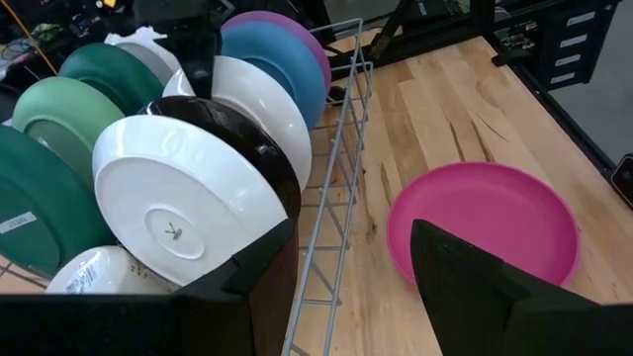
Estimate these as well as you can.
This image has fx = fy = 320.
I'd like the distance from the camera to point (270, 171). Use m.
0.291 m
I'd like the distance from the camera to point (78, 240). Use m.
0.379 m
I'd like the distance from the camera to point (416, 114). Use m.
0.551 m
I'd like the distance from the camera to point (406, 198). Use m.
0.419 m
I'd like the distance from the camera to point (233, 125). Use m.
0.286 m
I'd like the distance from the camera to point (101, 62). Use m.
0.472 m
